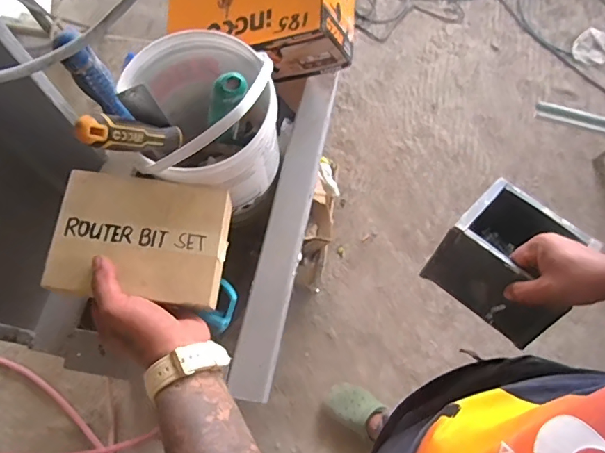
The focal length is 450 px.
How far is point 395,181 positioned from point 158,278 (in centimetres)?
134.0

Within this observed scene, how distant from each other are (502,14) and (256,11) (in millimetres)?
1824

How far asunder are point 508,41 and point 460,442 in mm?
1967

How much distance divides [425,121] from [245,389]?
4.953ft

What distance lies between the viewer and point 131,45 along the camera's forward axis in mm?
1854

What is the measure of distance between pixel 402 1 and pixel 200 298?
1.93 m

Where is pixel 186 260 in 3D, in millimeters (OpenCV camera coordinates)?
(-116, 34, 446)

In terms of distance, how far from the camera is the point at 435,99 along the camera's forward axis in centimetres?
180.9

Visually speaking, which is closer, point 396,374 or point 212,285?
point 212,285

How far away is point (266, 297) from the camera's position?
0.53m

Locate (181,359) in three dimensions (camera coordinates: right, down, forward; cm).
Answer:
(-10.3, 11.4, 38.0)

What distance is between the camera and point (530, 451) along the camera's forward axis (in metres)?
0.30

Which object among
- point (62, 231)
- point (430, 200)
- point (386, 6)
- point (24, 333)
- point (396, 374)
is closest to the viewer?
point (62, 231)

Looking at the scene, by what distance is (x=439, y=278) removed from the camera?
2.003 ft

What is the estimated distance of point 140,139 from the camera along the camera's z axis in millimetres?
430

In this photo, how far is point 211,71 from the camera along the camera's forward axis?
0.54 m

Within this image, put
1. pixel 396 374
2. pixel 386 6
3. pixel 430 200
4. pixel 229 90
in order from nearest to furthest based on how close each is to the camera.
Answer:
pixel 229 90 → pixel 396 374 → pixel 430 200 → pixel 386 6

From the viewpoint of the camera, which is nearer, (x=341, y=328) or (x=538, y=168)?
(x=341, y=328)

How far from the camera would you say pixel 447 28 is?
1.93 meters

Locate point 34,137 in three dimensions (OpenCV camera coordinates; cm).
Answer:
(-36.0, -12.0, 59.9)

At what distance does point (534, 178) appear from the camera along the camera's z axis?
5.396 ft

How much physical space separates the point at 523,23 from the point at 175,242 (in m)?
2.08

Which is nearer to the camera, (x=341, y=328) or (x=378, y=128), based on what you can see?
(x=341, y=328)
